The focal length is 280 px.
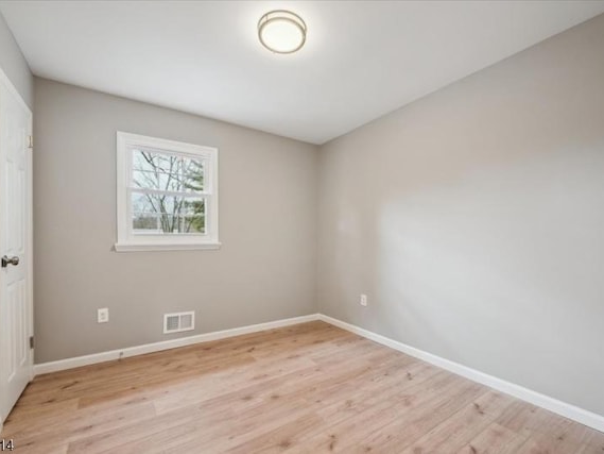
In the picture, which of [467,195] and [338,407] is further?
[467,195]

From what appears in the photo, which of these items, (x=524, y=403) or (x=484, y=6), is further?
(x=524, y=403)

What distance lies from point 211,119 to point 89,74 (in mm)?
1149

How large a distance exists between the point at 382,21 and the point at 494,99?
3.71 ft

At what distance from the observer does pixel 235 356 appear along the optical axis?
2.71 metres

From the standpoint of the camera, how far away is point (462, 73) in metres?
2.37

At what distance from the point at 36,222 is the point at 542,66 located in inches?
160

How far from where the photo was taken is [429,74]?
2.38 meters

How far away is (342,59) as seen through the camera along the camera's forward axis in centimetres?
217

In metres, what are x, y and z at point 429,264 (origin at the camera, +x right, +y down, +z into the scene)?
(1.20, 0.35, 2.67)

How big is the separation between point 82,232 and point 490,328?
3545 millimetres

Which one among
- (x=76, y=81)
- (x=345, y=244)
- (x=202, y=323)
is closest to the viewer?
(x=76, y=81)

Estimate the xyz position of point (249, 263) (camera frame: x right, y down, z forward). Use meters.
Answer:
(-0.64, 0.44, 3.44)

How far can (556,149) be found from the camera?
1.93m

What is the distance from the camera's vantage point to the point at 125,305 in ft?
8.73

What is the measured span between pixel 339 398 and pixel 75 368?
227 centimetres

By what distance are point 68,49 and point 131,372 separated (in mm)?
2573

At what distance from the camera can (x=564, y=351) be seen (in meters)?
1.89

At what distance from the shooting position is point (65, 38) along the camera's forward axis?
6.26 feet

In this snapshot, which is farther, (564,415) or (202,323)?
(202,323)

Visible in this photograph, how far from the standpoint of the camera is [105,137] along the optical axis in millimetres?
2592

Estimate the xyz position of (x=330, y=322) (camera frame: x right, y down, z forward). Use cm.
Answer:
(38, 129, 380)

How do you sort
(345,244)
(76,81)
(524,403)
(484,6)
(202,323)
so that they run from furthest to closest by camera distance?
(345,244) → (202,323) → (76,81) → (524,403) → (484,6)
